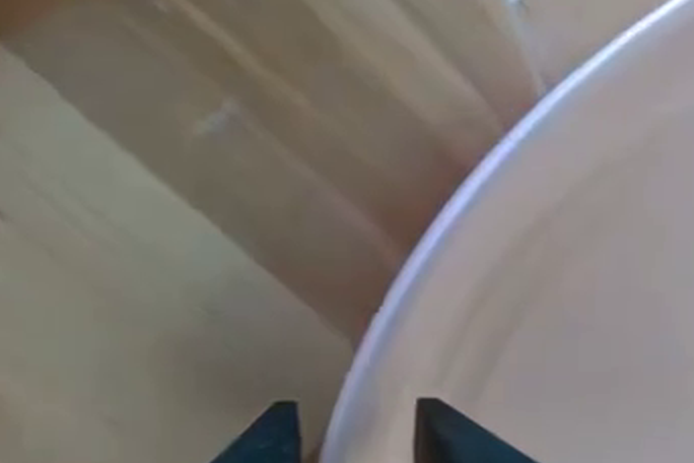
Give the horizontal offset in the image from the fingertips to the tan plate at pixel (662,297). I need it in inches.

Right 2.2 inches.

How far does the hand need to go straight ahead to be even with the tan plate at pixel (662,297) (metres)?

0.016 metres.

